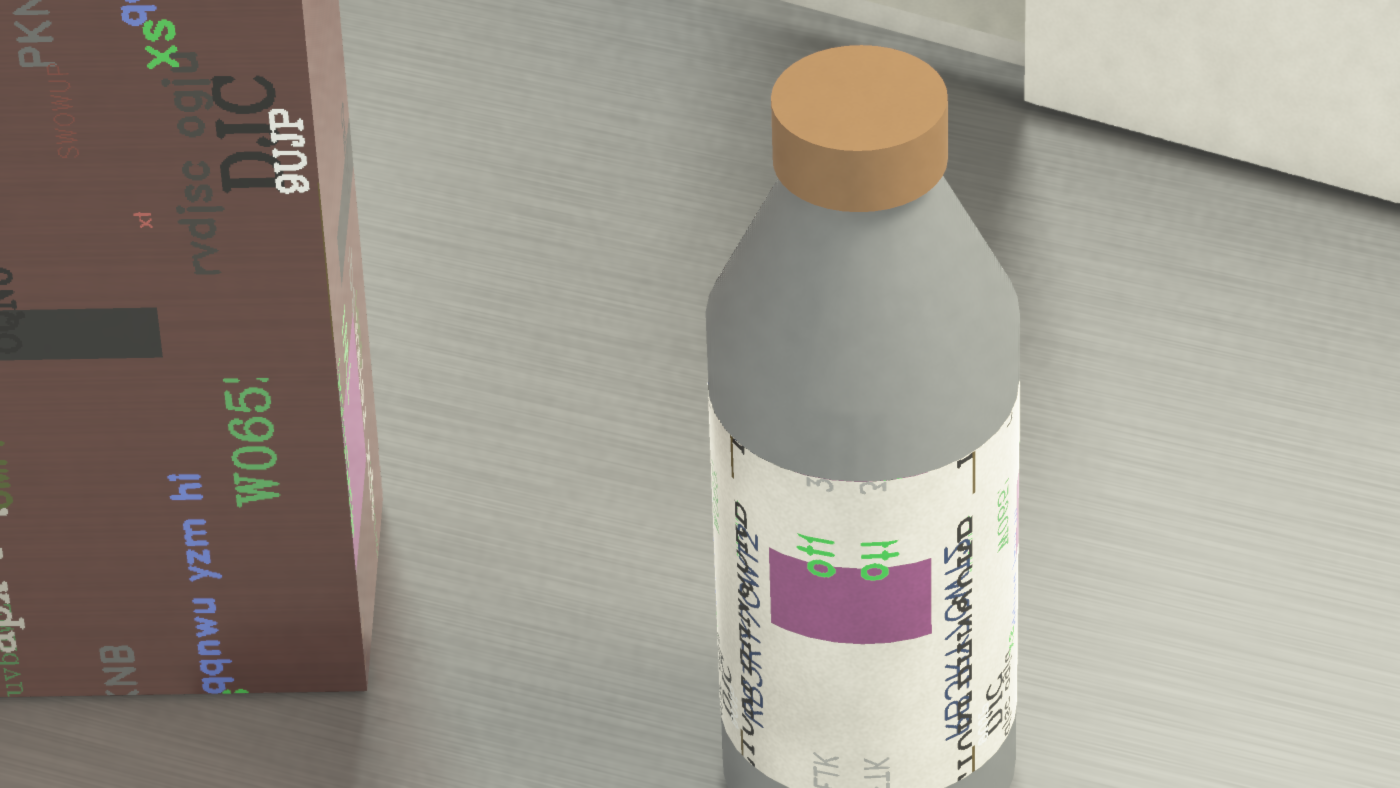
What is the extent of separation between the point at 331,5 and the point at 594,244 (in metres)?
0.165

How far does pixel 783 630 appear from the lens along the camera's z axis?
0.975 meters

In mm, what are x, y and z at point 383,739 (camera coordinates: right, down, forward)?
(-60, 65, 1035)

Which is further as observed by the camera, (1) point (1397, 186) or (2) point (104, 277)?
(1) point (1397, 186)

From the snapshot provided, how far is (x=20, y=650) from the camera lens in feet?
3.406

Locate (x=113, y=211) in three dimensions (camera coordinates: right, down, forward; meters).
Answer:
(-0.104, -0.032, 0.970)

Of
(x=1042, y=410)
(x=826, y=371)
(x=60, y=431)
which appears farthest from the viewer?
(x=1042, y=410)

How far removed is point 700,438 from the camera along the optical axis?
1.100 metres

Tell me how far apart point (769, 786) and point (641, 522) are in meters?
0.093

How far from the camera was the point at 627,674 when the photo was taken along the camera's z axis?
104.7cm

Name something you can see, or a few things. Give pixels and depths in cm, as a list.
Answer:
- bottle [864,451]: 94.2 cm

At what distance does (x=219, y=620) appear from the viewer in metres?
1.033

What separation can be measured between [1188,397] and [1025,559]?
0.196ft

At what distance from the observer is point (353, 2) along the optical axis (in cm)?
121.9

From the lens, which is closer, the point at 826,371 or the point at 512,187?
the point at 826,371

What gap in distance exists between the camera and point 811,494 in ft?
3.120

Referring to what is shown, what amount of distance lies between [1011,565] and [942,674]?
2.3 cm

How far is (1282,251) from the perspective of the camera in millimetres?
1140
